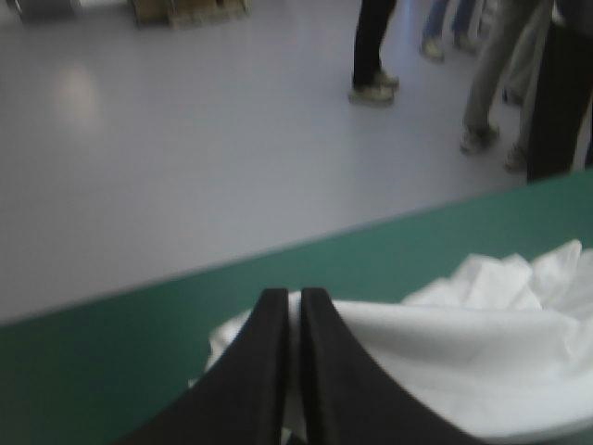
camera-to-spot at pixel 147,140 minus camera-to-spot at pixel 52,422 (centimeters)? No need to be exact. Tell me briefly.
=> Roughly 193 centimetres.
Which one is closer to the lens, the spot at pixel 225,391 or the spot at pixel 494,184, in this image? Answer in a sentence.
=> The spot at pixel 225,391 sits closer.
Estimate how far the spot at pixel 52,422 lies from the spot at pixel 494,184 in the physical scene. Use centimeters. No need to be exact. Tell me briefly.
=> Best guess: 197 centimetres.
Determine the distance from the spot at pixel 225,391 to the spot at pixel 252,80. Use centimeters. No need to be exact. Tell me briefly.
=> Around 310 centimetres.
i need the depth for the spot at pixel 70,143
Use centimeters. No need to be exact. Tell me briefly.
=> Approximately 244 centimetres.
I'd like the distance from the camera to the spot at pixel 18,138. Use centimeters. No need to be exact. Tell me briefly.
=> Roughly 251 centimetres.
